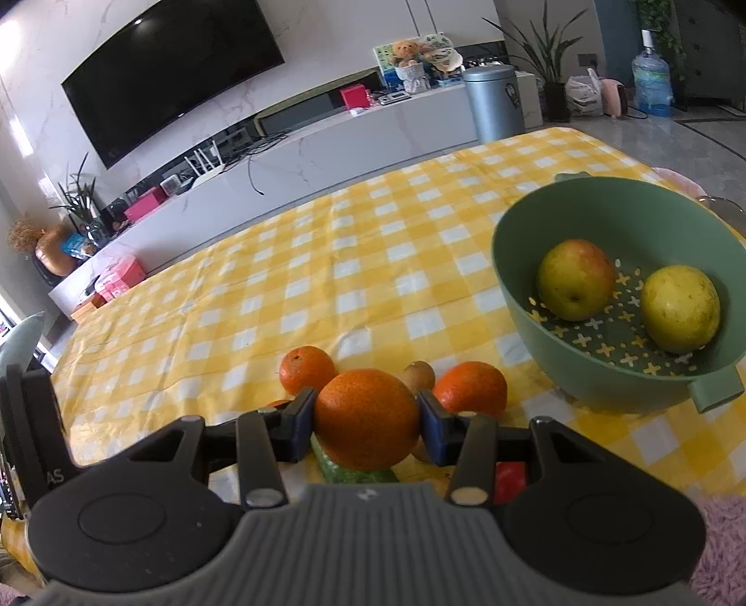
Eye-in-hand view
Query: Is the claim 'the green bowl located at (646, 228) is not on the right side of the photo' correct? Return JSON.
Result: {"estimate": "no"}
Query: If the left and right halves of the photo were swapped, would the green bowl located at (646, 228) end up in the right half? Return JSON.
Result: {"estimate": "no"}
